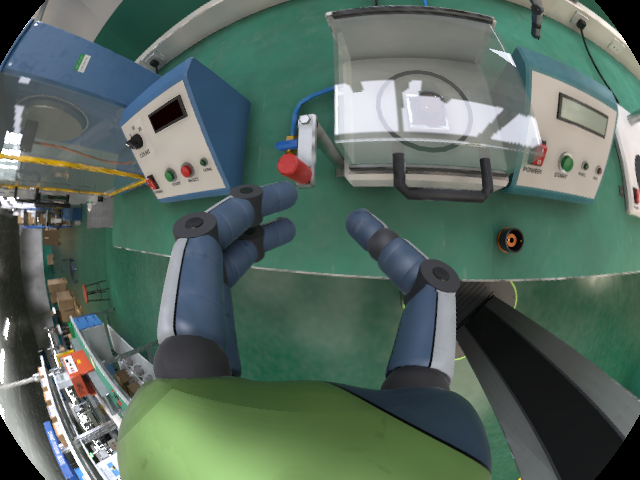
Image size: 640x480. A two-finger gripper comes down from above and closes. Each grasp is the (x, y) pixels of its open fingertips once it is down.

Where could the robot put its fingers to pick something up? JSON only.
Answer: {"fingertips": [[499, 256], [501, 222]]}

